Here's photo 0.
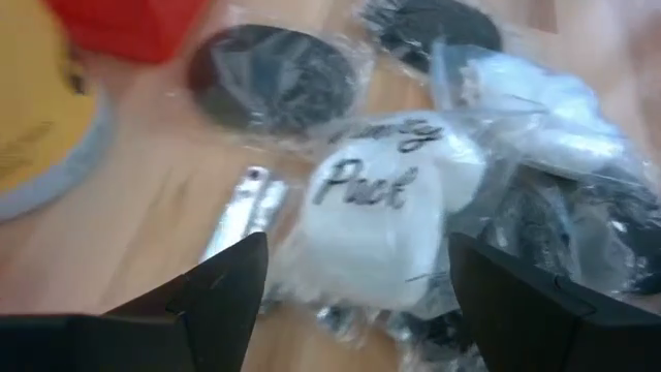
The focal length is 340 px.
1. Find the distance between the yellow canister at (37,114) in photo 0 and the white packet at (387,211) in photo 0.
14.2 cm
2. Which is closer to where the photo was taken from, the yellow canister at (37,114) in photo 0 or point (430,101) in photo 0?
the yellow canister at (37,114) in photo 0
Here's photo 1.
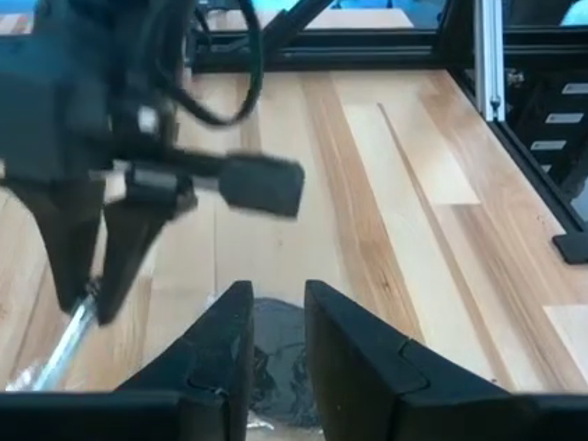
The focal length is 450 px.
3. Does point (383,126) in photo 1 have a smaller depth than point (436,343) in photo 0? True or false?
false
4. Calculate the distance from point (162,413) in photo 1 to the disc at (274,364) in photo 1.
24.6 cm
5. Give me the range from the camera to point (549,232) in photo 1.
37.1 cm
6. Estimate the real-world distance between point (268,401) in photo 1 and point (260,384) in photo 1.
1.1 cm
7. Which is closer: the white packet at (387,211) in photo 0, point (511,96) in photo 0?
the white packet at (387,211) in photo 0
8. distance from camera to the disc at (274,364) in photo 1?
26.8 cm
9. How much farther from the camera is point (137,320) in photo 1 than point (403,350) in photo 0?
14.6 cm
